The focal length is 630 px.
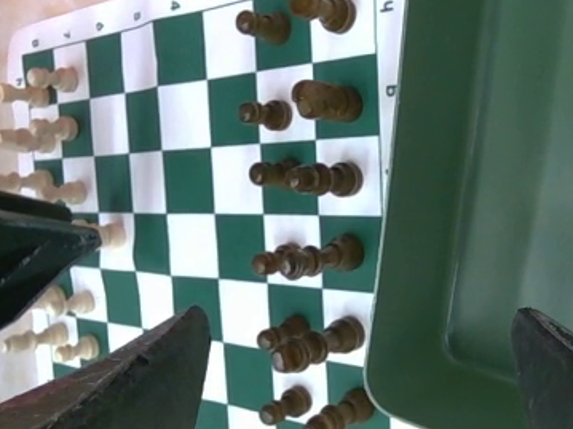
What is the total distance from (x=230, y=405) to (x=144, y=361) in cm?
27.0

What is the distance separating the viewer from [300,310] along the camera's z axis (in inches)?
12.75

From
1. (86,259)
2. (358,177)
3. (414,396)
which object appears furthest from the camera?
(86,259)

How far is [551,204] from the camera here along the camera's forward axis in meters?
0.236

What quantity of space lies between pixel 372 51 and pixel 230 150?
0.334 feet

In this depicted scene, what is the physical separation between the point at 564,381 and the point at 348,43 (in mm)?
220

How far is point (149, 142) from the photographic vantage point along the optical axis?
393mm

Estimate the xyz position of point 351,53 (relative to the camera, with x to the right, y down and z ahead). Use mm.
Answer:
(31, -75, 292)

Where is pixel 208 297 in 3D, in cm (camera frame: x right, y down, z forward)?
(-4.4, 4.8, 36.9)

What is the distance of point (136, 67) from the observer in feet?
1.296

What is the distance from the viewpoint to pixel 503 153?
248mm

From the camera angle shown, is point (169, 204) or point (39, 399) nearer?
point (39, 399)

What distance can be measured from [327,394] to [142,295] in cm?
14.9

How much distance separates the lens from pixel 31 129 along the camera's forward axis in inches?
16.78

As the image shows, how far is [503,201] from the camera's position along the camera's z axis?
0.816ft

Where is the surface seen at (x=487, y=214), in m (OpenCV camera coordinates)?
(0.084, 0.000, 0.253)

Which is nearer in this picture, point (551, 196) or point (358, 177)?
point (551, 196)

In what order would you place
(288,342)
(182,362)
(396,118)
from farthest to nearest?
(288,342) → (396,118) → (182,362)

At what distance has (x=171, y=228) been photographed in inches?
15.17

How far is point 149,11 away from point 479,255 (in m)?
0.245

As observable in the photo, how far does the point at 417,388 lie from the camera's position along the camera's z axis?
23.9 cm

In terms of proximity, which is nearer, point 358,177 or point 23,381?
point 358,177

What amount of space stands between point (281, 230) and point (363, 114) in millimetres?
77
